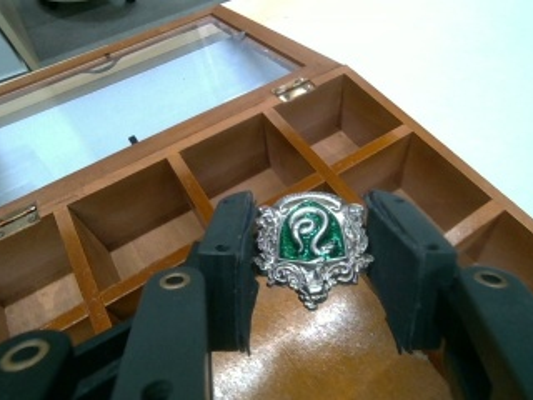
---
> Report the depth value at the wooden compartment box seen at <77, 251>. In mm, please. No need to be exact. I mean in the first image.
Looks like 173 mm.
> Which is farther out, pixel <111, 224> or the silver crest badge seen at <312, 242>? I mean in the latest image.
That would be pixel <111, 224>.
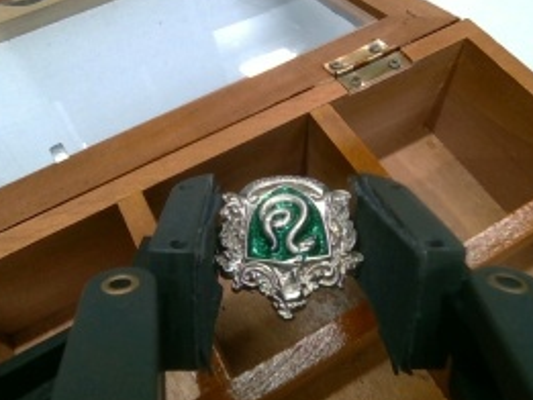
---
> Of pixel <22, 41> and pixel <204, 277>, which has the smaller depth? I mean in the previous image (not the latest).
Should be pixel <204, 277>.
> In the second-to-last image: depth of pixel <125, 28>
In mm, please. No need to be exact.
1398 mm or so.
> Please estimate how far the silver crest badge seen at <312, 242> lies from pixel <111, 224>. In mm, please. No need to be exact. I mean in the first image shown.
I'd say 164 mm.
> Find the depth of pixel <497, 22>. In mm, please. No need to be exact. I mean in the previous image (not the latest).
Estimated at 356 mm.
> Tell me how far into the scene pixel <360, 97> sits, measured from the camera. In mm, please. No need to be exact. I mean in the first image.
Looks like 233 mm.
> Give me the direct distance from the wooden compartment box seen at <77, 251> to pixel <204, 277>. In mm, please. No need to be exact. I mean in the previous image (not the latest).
It comes to 132 mm.
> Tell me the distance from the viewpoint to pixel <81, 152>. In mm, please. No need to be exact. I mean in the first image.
I'd say 272 mm.
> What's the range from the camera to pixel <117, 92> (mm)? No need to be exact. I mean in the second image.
Pixel <117, 92> sits about 202 mm away.
